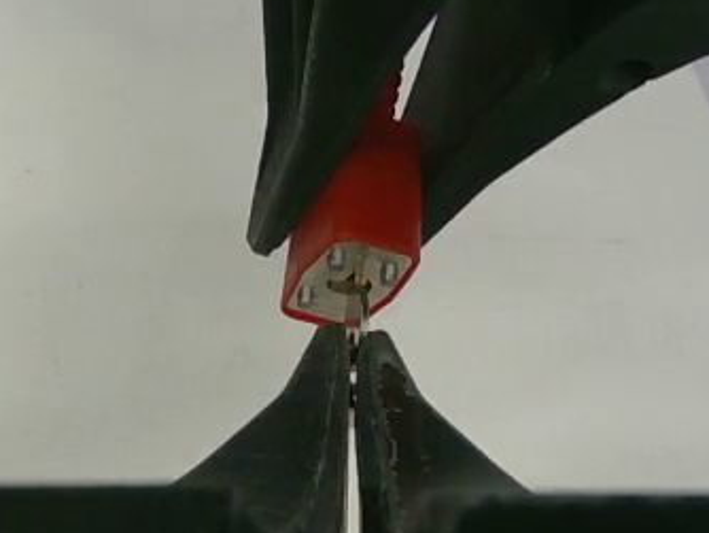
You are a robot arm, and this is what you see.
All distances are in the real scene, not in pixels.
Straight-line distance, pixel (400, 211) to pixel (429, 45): 5 cm.
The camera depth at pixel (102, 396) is 35 cm.
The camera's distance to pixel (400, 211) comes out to 15 cm.
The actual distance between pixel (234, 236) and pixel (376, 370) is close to 31 cm.
